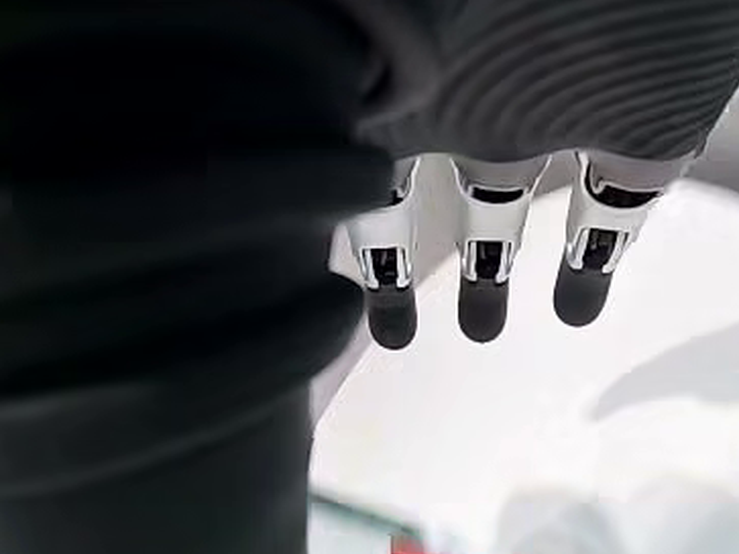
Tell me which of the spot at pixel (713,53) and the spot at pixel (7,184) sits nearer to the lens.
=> spot at pixel (7,184)
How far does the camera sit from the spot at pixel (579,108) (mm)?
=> 71
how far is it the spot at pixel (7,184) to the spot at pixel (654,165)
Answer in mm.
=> 74
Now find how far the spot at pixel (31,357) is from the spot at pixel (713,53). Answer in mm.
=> 70
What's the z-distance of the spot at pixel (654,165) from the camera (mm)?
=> 83
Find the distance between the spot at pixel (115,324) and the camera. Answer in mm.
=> 49
